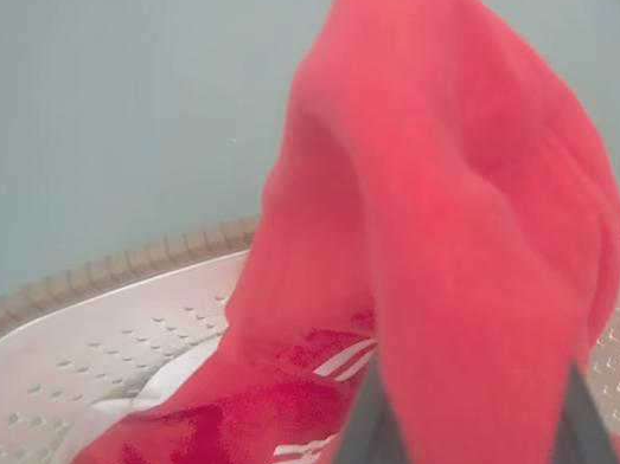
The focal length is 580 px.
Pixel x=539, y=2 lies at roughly 40.3 centimeters from the camera.
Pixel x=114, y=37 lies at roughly 45.2 centimeters from the camera.
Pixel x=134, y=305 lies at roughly 29.0 centimeters from the camera.
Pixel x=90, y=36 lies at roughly 45.3 centimeters from the camera.
